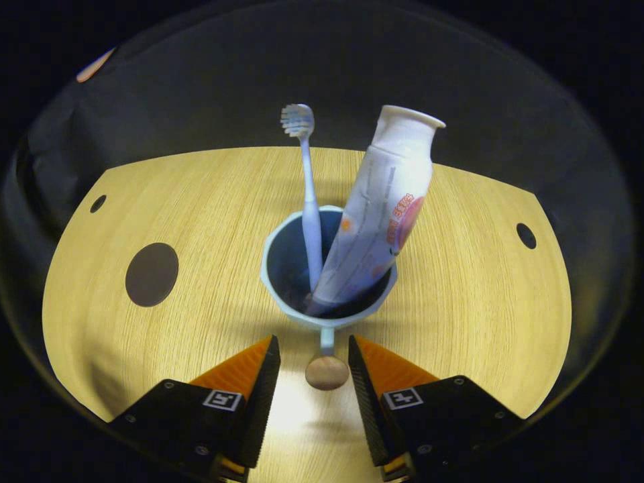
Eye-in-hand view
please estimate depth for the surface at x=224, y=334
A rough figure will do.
~7 in
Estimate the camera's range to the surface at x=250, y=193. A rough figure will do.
~11 in
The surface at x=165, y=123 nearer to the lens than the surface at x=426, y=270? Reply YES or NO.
NO
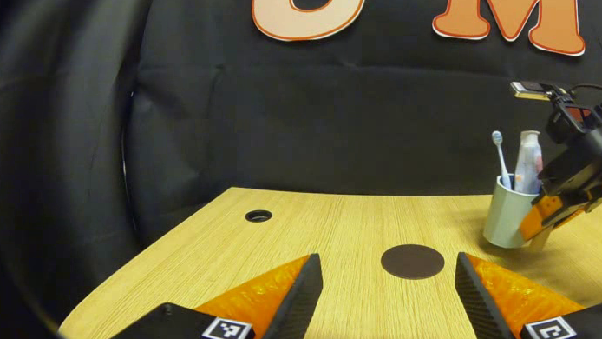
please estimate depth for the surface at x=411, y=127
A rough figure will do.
~22 in
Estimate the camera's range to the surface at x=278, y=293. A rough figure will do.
~5 in
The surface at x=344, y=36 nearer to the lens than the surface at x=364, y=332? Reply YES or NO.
NO
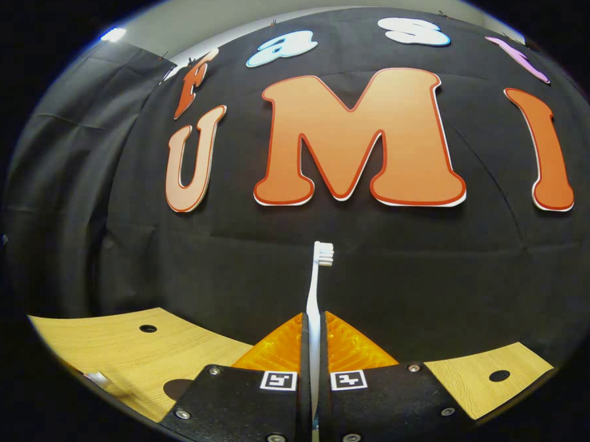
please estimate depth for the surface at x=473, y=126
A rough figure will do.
~9 in
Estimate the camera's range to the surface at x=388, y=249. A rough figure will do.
~12 in
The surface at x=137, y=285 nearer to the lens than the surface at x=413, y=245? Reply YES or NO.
NO
